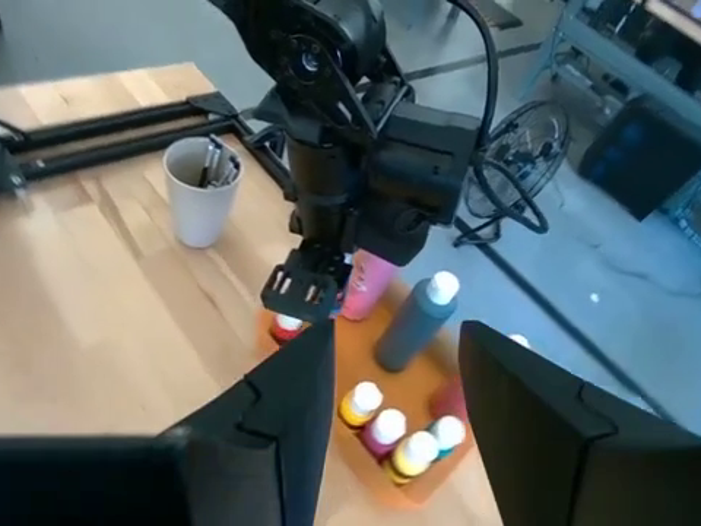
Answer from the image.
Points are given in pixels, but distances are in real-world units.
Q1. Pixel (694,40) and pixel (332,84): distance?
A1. Around 2.757 m

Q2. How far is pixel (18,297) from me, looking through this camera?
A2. Around 0.509 m

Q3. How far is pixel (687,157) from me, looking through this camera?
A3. Around 2.312 m

